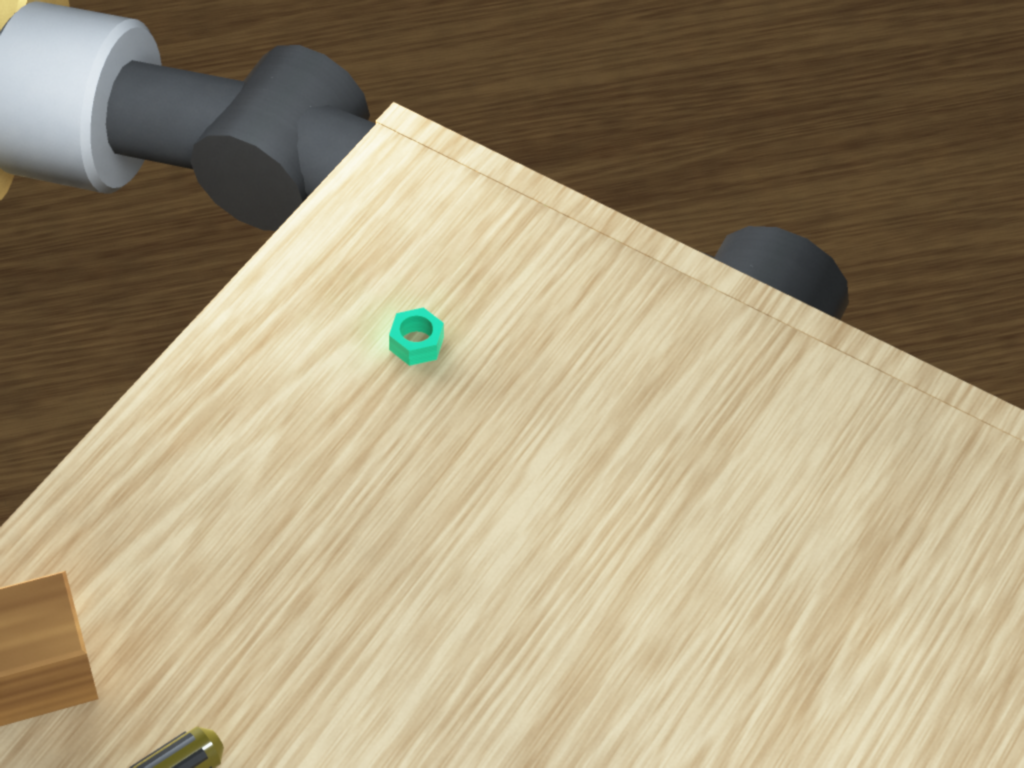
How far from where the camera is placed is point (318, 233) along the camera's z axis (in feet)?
1.945

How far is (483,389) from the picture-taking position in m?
0.563

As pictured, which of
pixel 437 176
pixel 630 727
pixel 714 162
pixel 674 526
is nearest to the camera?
pixel 630 727

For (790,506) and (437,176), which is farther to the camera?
(437,176)

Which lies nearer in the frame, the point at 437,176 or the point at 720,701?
the point at 720,701

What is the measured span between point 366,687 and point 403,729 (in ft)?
0.046

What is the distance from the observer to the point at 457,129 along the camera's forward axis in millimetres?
2696

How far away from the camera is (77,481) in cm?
54.3

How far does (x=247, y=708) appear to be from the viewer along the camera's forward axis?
1.661ft

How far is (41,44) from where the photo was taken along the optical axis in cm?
89.6

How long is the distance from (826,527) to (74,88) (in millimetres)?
459

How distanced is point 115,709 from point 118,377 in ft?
6.506

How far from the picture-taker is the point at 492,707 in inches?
20.01

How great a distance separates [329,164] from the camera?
870mm

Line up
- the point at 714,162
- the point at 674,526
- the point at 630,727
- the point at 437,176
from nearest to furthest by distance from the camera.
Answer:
the point at 630,727 → the point at 674,526 → the point at 437,176 → the point at 714,162

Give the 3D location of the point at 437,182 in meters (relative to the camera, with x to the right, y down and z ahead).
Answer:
(-0.021, -0.056, 0.605)

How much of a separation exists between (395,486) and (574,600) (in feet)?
0.180

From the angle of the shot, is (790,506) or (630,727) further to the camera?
(790,506)

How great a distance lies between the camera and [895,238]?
2.609 m

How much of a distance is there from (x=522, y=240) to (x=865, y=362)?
98 millimetres

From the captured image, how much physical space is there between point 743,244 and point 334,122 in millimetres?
184

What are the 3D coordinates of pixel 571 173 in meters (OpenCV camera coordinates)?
(0.073, -0.257, 2.657)

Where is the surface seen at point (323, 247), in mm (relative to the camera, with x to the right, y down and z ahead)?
(-51, -37, 590)
